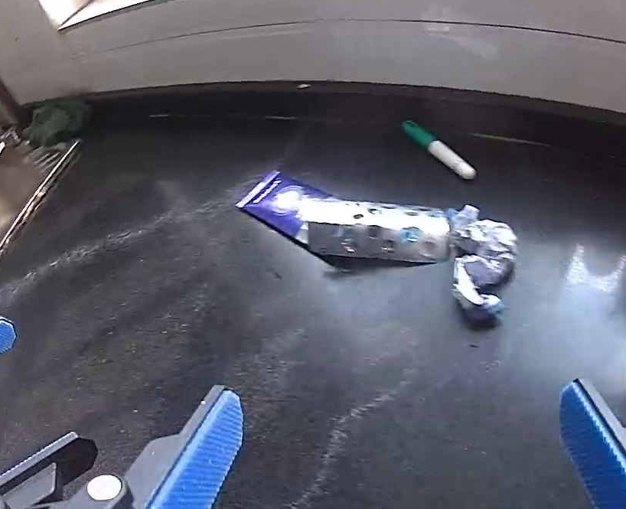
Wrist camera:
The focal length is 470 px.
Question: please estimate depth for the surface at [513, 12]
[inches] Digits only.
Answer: 12.6

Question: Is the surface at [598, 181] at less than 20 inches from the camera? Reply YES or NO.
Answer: YES

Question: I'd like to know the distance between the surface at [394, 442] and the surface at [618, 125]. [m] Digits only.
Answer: 0.324

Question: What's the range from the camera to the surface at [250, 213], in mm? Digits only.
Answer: 449

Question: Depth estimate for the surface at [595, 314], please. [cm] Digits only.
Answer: 28.8

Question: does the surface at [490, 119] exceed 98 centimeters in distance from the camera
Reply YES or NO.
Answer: NO

